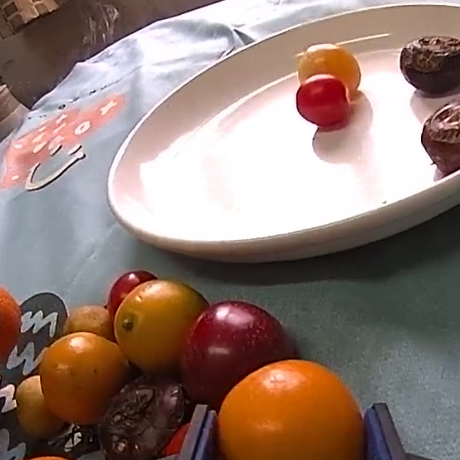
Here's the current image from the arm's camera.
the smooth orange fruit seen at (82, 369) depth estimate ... 18.3 centimeters
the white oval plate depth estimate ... 28.9 centimeters
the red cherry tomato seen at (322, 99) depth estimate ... 26.9 centimeters
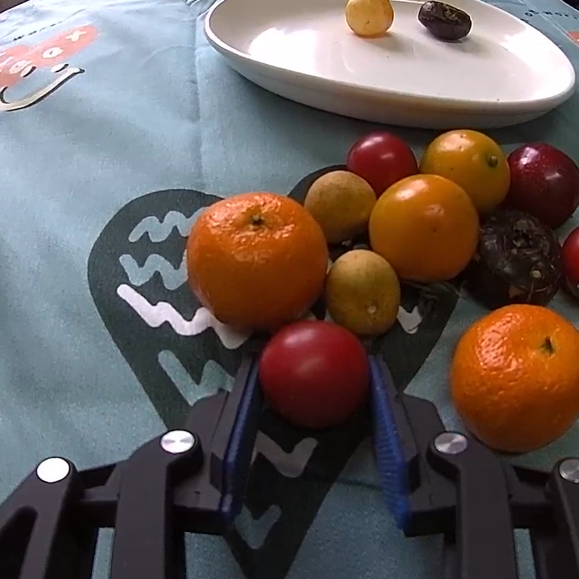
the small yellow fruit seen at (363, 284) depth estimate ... 12.8 centimeters
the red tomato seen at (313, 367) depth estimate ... 10.4 centimeters
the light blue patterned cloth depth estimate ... 15.9 centimeters
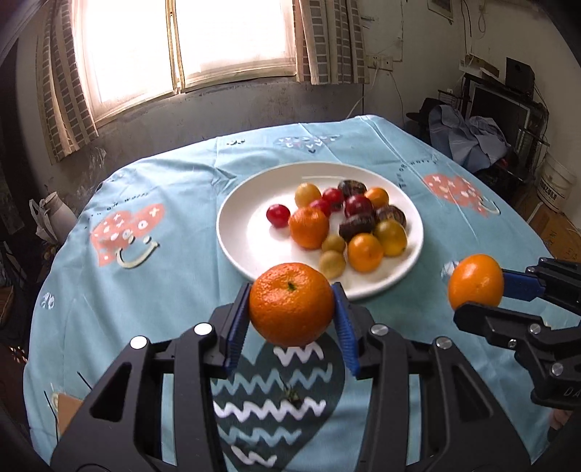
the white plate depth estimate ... 26.6 centimeters
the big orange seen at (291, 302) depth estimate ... 9.4 centimeters
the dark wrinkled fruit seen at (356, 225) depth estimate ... 22.9 centimeters
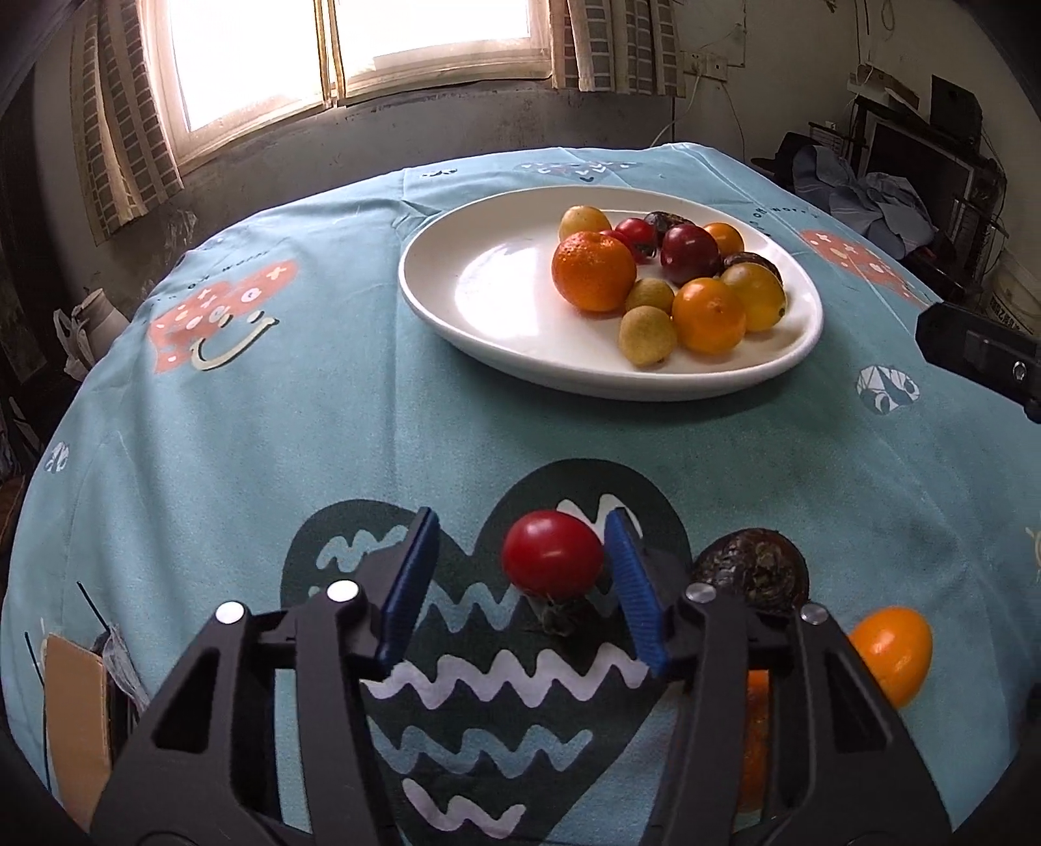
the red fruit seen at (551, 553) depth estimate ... 10.7 centimeters
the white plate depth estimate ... 24.7 centimeters
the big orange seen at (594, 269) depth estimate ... 18.8 centimeters
